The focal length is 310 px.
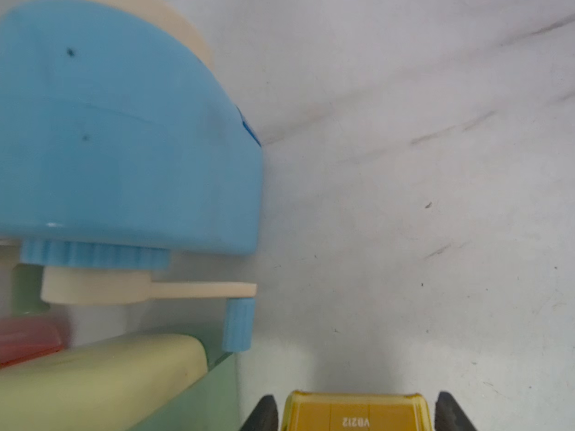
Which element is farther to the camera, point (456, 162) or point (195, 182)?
point (456, 162)

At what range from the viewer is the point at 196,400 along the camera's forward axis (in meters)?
0.11

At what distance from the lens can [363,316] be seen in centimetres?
13.7

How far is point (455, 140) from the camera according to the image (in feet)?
0.45

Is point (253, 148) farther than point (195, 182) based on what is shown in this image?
Yes

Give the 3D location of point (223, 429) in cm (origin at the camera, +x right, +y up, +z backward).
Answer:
(-2.4, -8.0, -12.6)

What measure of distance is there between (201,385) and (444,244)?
0.11 m

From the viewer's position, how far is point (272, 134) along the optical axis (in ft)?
0.51

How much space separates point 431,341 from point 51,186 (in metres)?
0.14

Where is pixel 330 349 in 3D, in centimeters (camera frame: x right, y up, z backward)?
(2.0, -5.8, -13.8)

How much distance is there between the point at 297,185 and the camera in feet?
0.49

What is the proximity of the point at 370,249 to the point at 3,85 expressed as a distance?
0.402ft

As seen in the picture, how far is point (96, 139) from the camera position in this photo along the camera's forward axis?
8.1 cm

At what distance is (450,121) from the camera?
13.8 centimetres

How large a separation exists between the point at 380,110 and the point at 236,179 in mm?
76

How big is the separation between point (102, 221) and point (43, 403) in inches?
1.59

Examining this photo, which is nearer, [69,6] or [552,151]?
[69,6]

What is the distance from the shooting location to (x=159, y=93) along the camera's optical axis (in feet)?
0.29

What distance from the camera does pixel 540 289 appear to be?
0.398ft

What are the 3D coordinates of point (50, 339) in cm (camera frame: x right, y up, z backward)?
(-10.3, -5.3, -15.9)

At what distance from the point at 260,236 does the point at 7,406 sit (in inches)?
3.60
